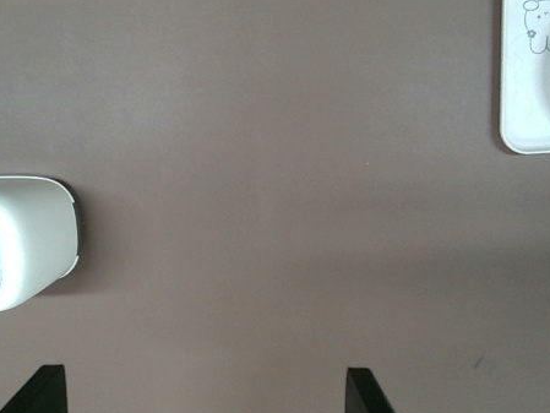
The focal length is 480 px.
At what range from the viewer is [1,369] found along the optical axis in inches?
24.61

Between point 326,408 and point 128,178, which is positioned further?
point 326,408

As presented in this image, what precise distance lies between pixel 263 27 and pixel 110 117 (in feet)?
0.726

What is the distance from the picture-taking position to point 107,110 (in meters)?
0.588

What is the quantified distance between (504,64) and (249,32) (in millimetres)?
315

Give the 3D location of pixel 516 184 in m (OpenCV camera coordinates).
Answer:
(0.307, -0.028, 0.633)

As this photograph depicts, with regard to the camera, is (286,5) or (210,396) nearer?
(286,5)

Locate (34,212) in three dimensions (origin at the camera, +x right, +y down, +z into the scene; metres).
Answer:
(-0.258, 0.006, 0.489)

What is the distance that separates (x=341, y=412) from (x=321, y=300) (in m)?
0.165

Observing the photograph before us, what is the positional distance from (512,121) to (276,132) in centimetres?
29.5

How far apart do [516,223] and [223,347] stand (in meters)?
0.418

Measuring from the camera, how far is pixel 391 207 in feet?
2.058

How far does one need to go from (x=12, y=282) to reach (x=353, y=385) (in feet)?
1.394

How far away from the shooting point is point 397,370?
0.658 meters

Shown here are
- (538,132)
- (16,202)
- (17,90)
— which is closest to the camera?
(16,202)

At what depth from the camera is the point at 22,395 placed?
0.405 feet

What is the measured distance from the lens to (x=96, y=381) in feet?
2.085

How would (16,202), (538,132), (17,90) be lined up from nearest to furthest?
(16,202) < (17,90) < (538,132)

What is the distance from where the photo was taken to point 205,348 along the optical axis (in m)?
0.638

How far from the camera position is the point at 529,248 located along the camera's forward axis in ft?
2.117

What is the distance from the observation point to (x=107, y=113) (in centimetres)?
58.8

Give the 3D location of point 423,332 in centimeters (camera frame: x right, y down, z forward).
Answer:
(19.8, 17.0, 65.3)

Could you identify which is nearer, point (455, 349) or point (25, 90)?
point (25, 90)
